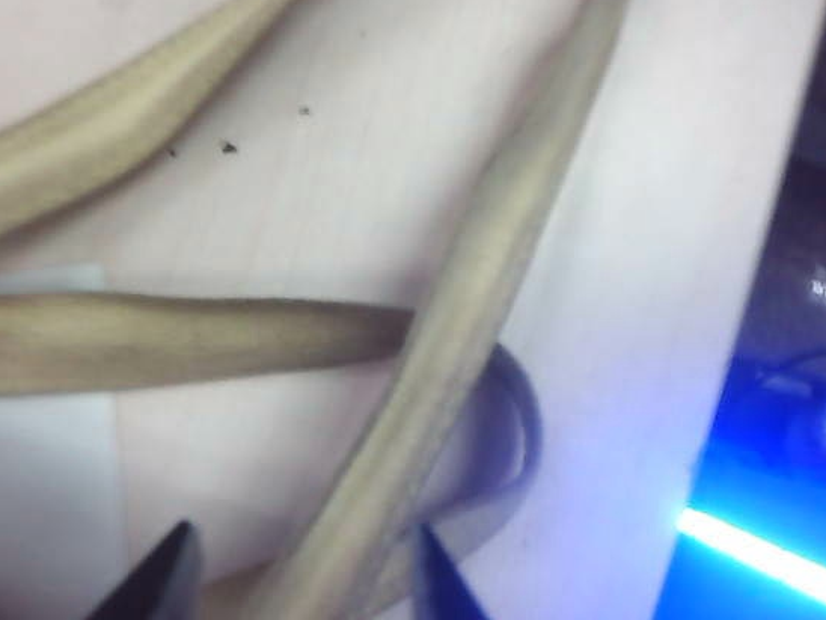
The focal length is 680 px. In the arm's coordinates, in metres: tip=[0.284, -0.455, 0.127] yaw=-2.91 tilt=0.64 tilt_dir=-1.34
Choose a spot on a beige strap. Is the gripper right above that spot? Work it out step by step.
Beige strap: pixel (478, 288)
Where the gripper would land: (330, 448)
Gap right in the image ≈ 0.035 m
Gap up in the image ≈ 0.041 m
Image right, in the arm's axes = (cos(yaw), sin(yaw)) = (cos(-2.91), sin(-2.91)) = (-0.973, -0.230)
Image up, in the arm's axes = (-sin(yaw), cos(yaw)) = (0.230, -0.973)
Move = gap right * image right + gap up * image up = 0.035 * (-0.973, -0.230) + 0.041 * (0.230, -0.973) = (-0.025, -0.048) m
New position = tip + move = (0.284, -0.455) + (-0.025, -0.048) = (0.259, -0.503) m
Distance to move = sqrt((-0.025)^2 + (-0.048)^2) = 0.054 m
Lined up (within 0.02 m)? 0.054 >= 0.02, so no
